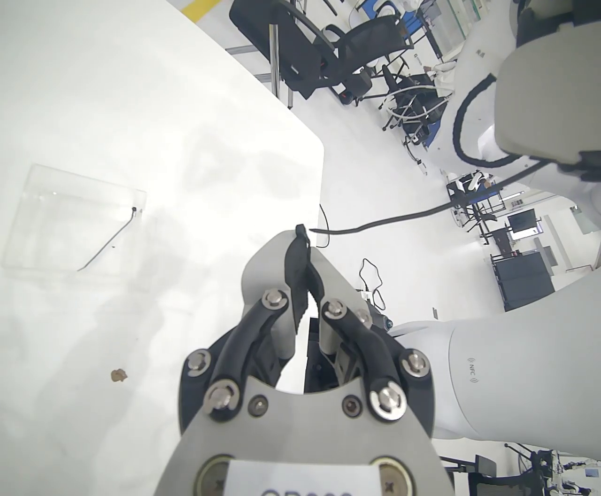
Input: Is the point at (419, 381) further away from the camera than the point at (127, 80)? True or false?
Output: False
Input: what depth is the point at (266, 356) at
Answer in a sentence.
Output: Relative to the camera, the point at (266, 356) sits at a depth of 8 cm.
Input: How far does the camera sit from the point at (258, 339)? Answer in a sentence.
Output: The camera depth at the point at (258, 339) is 8 cm.
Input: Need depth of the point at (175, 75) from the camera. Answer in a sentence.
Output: The distance between the lens and the point at (175, 75) is 34 cm.
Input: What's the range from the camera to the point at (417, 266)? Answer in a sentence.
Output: As far as I can tell, the point at (417, 266) is 262 cm from the camera.
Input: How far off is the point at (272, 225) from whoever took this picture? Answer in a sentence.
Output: The z-distance from the camera to the point at (272, 225) is 39 cm.
